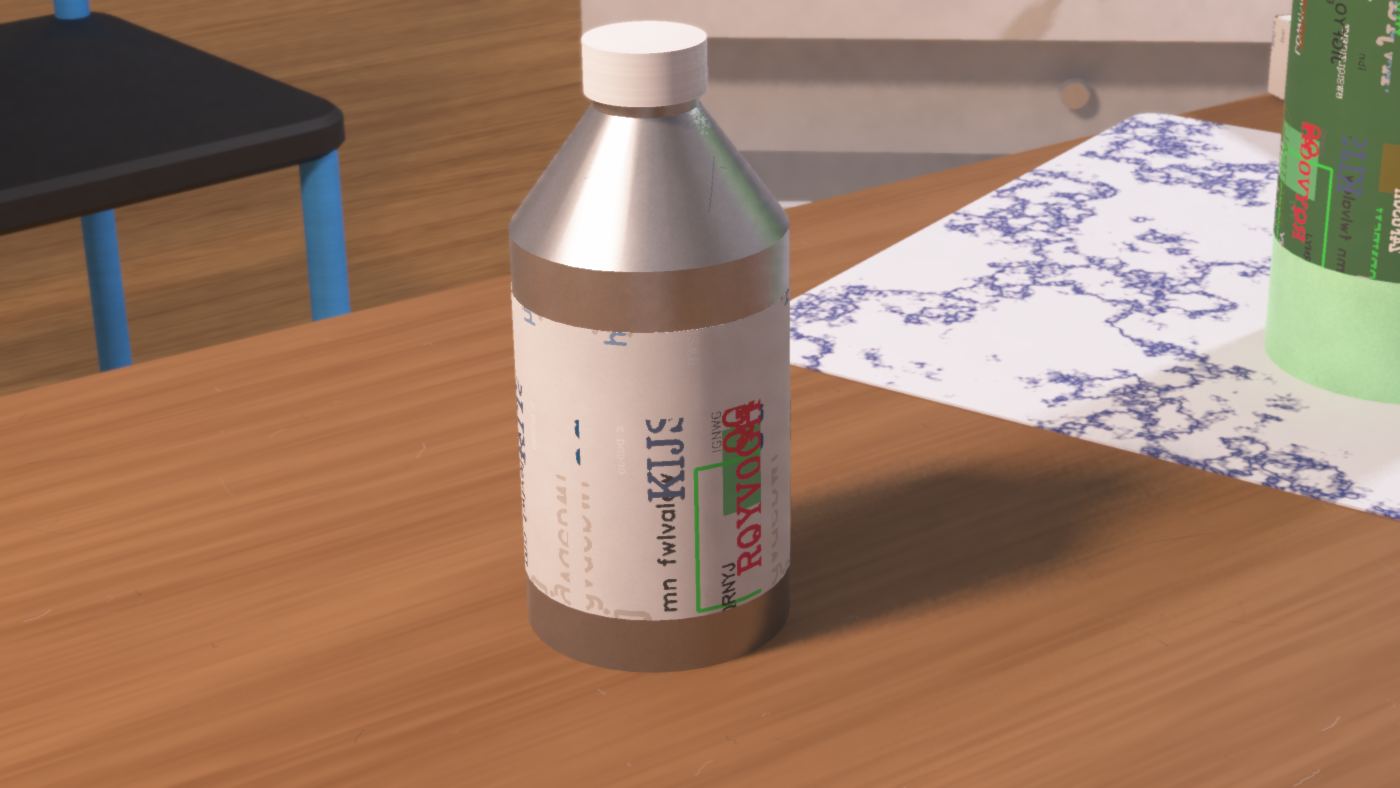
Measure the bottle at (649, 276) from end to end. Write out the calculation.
Real size ≈ 16.1 cm
Endpoints: (649, 21), (649, 671)
Size in the image = 671 − 21 = 650 px
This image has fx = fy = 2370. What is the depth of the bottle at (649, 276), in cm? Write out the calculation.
Depth = focal length × real size / size in the image = 2370 × 16.1 / 650 = 58.7 cm
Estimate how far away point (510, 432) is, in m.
0.735
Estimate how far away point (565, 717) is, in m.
0.579
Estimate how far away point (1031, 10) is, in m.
1.980
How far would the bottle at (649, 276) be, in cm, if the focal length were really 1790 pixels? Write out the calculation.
Depth = focal length × real size / size in the image = 1790 × 16.1 / 650 = 44.3 cm
